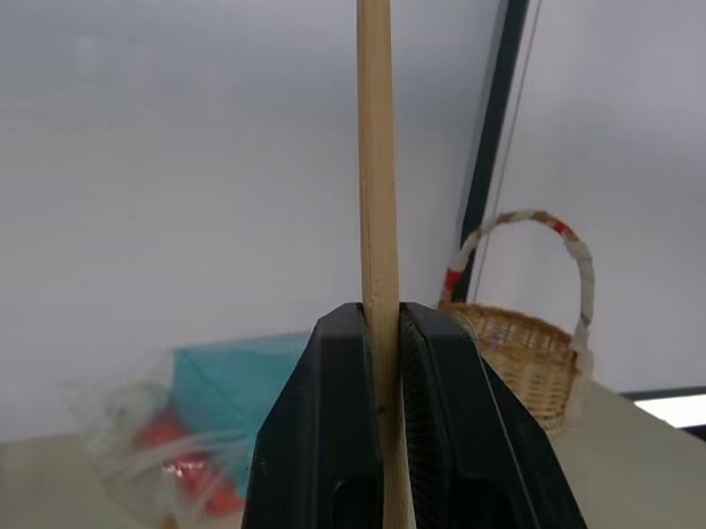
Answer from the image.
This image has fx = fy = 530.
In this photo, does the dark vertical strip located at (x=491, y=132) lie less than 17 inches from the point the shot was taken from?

no

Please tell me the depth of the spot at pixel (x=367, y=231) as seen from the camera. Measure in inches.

3.8

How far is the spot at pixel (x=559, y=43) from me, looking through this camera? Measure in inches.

32.0

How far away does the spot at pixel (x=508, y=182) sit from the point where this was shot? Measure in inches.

33.6

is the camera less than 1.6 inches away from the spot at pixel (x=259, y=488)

no

